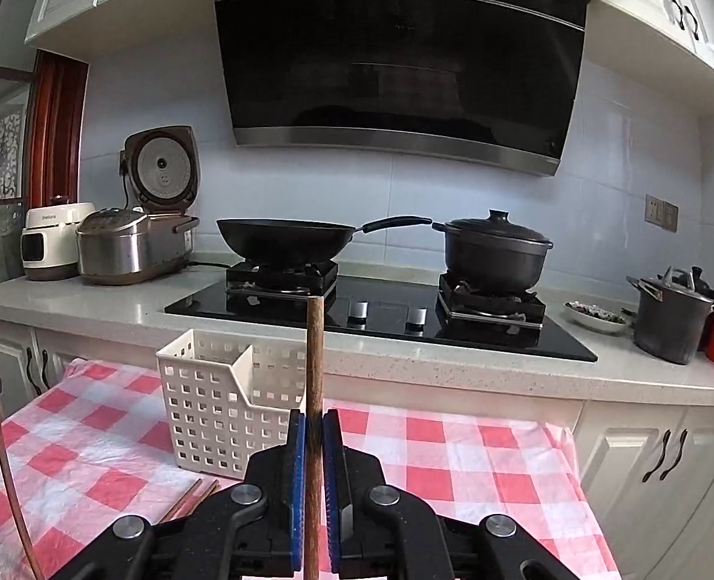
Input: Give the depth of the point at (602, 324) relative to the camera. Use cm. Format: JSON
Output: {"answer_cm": 75.8}
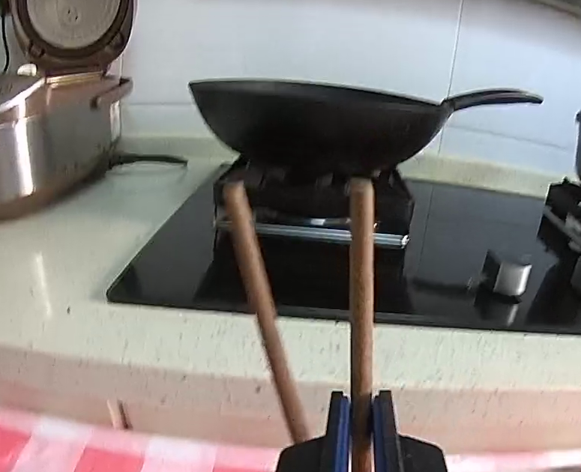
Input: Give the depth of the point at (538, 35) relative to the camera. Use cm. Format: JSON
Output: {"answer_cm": 72.0}
